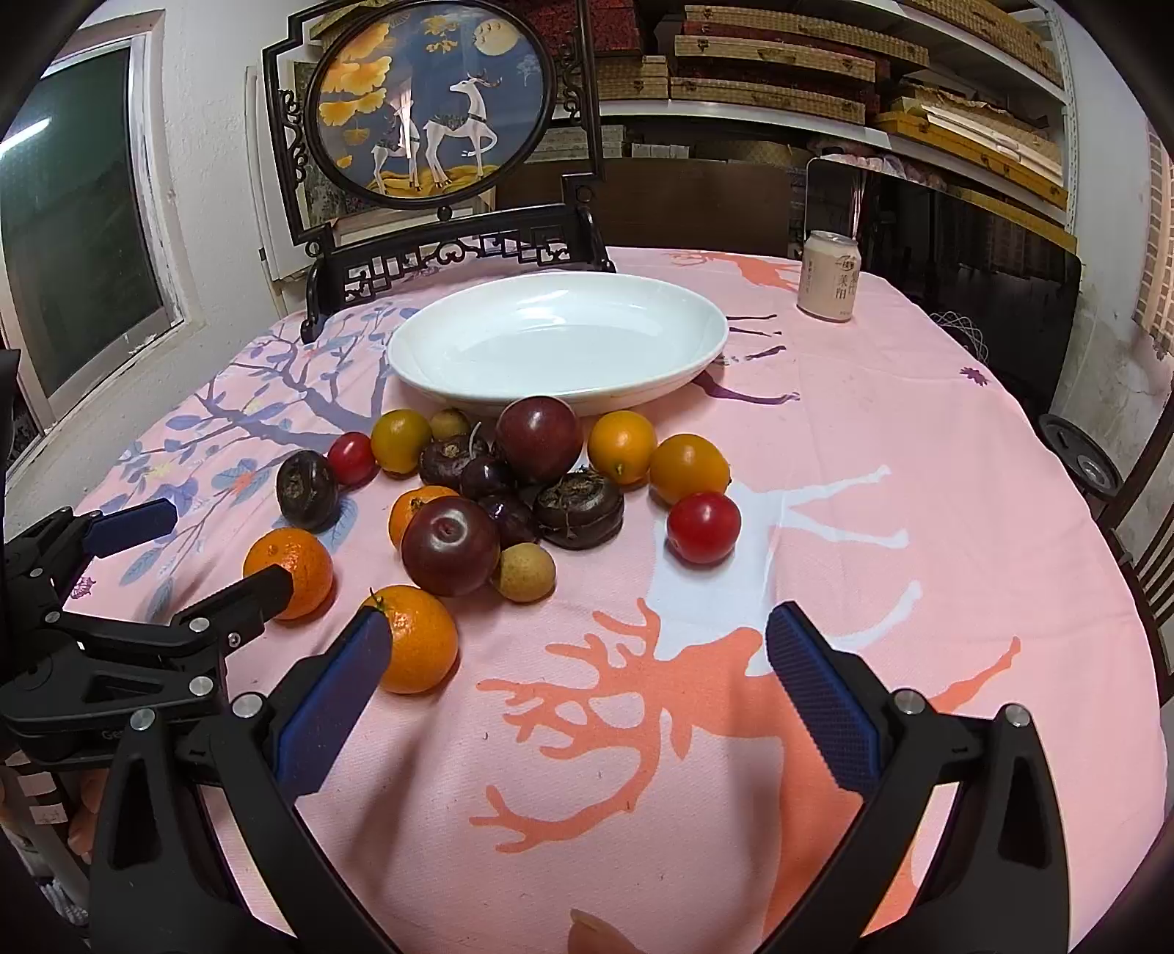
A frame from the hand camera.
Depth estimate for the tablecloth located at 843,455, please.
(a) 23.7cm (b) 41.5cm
(a)
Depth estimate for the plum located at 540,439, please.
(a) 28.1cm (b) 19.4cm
(b)
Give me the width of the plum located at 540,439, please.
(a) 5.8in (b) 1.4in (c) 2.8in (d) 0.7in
(b)
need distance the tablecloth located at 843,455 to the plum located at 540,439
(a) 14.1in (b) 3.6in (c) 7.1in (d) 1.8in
(c)
